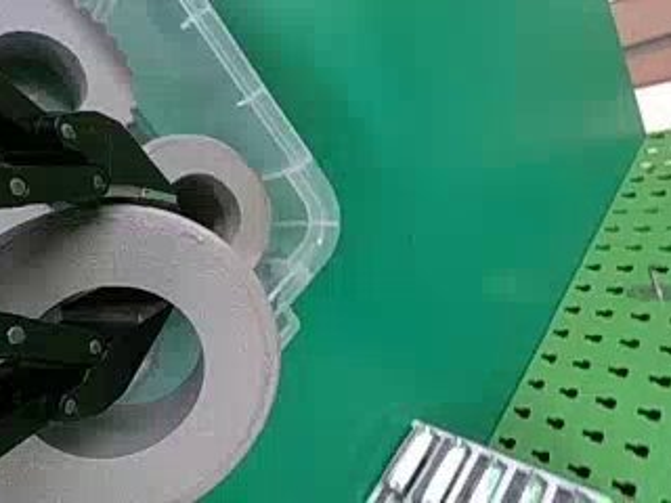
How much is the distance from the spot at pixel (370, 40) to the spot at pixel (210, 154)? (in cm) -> 30.6
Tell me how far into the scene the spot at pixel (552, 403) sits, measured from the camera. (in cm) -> 61.2
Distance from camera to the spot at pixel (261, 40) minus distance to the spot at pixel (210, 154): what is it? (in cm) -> 15.0
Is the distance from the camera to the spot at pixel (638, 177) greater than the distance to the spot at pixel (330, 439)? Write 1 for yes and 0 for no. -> 1
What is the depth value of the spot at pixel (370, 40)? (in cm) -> 50.2
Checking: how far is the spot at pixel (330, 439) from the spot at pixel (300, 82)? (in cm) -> 36.3
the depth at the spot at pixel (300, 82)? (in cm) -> 45.2
